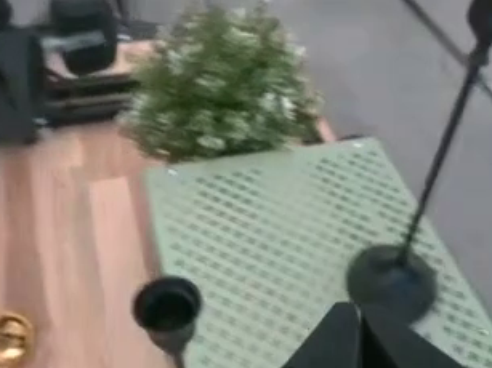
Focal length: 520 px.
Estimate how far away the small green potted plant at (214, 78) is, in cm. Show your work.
Real size ~ 12.5 cm
Edge pixels: (205, 10), (224, 154)
Size in the image = sqrt((224 - 205)**2 + (154 - 10)**2) = 145 px
Depth = focal length * real size / size in the image = 520 * 12.5 / 145 = 44.8 cm
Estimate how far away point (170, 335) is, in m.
0.245
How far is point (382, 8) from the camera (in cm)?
269.8
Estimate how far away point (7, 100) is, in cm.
35.0
